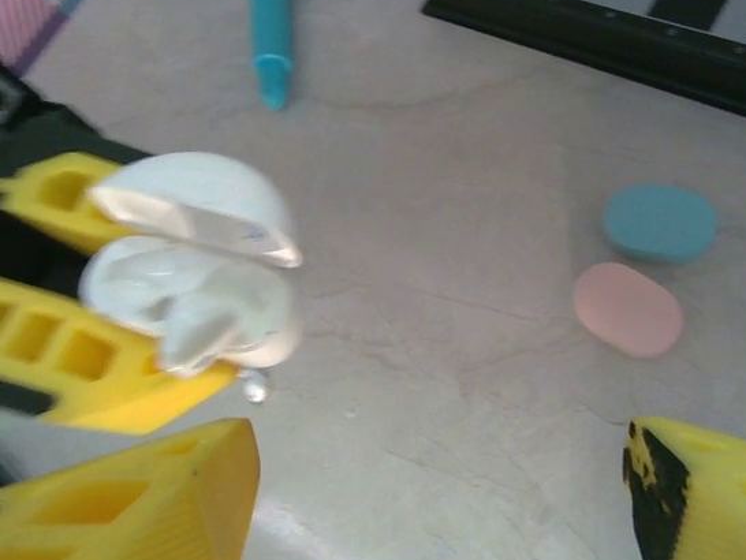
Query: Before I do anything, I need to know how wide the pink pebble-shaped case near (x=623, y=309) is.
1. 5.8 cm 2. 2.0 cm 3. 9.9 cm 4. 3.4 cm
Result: 1
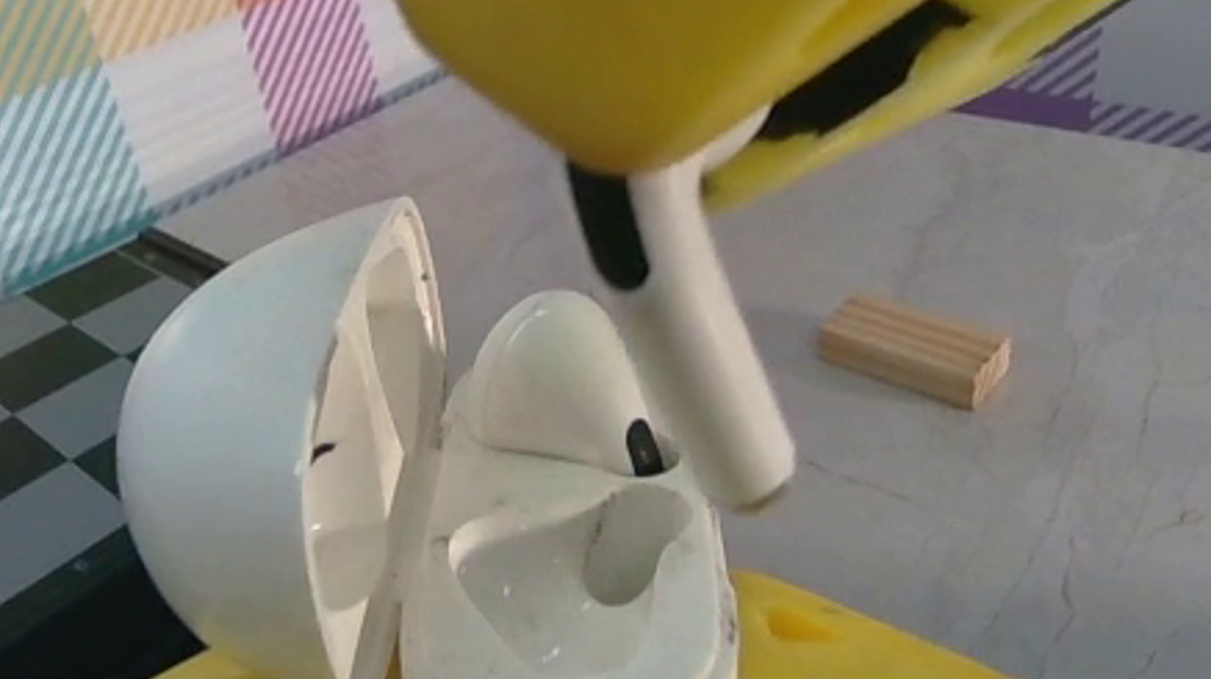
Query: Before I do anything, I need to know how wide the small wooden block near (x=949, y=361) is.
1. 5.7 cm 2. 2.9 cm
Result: 2
